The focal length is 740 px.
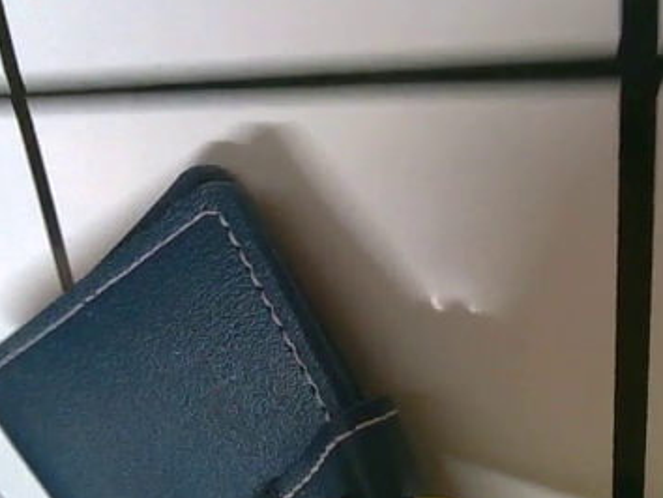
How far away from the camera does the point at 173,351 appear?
108 millimetres

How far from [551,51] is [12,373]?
0.10 metres

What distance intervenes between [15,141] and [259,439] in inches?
2.76

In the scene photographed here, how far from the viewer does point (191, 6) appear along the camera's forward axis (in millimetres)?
103

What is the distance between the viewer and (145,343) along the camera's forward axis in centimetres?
11.1

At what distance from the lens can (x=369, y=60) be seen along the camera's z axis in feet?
0.30

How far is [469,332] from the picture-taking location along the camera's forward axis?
0.10m

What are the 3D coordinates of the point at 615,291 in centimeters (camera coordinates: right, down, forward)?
(3.3, 0.5, 8.5)

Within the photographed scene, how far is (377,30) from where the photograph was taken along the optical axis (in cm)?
9.0

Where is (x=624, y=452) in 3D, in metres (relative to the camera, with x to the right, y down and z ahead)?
(0.037, 0.026, 0.091)

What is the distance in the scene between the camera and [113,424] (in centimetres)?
12.2

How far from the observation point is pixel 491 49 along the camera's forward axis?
8.4 centimetres

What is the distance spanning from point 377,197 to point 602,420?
0.04 meters

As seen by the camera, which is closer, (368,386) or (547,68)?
(547,68)

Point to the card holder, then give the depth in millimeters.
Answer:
(156, 403), 114 millimeters

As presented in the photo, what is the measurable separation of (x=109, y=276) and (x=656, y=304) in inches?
2.96

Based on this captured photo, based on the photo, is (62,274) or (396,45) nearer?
(396,45)
